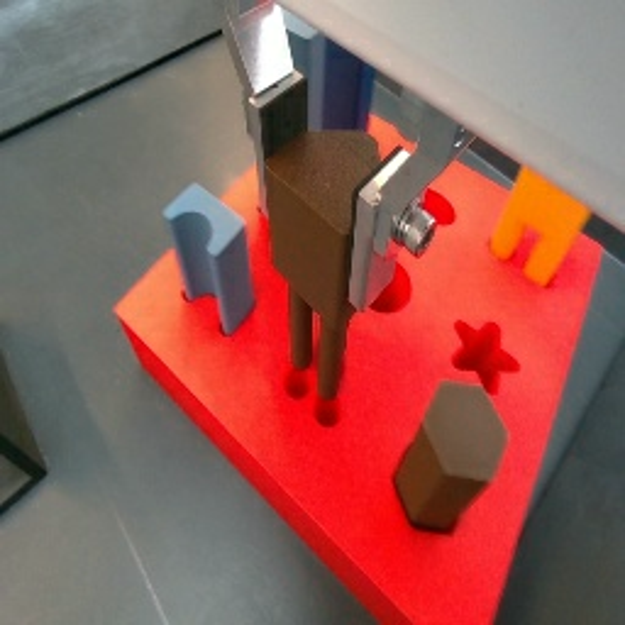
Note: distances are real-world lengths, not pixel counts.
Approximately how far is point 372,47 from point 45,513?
257 mm

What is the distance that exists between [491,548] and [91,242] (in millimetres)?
329

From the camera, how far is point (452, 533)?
0.575 ft

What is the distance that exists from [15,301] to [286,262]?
0.835 feet

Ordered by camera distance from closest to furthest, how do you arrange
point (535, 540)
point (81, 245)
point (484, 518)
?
point (484, 518) → point (535, 540) → point (81, 245)

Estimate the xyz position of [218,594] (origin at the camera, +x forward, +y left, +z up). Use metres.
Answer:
(0.206, 0.047, -0.116)

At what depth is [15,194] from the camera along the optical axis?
0.346 m

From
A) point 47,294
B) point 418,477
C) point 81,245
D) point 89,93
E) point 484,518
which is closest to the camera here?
point 418,477

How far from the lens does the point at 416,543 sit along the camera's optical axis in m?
0.173

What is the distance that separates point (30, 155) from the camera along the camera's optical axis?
0.371m

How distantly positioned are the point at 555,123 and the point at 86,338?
29.8 centimetres

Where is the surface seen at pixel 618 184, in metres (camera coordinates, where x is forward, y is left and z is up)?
(0.059, -0.049, 0.015)

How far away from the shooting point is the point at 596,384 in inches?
10.54

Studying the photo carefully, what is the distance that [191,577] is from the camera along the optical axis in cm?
21.0

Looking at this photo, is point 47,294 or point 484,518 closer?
point 484,518

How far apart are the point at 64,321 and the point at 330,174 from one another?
0.245 m

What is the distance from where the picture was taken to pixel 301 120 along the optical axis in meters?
0.145

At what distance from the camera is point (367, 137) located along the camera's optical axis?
14.6 cm

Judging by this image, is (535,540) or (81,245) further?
(81,245)

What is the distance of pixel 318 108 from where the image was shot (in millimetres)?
204

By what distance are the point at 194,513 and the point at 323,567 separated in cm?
7.9

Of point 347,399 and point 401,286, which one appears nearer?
point 347,399

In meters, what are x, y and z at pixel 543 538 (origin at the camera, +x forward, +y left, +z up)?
(0.208, -0.131, -0.094)
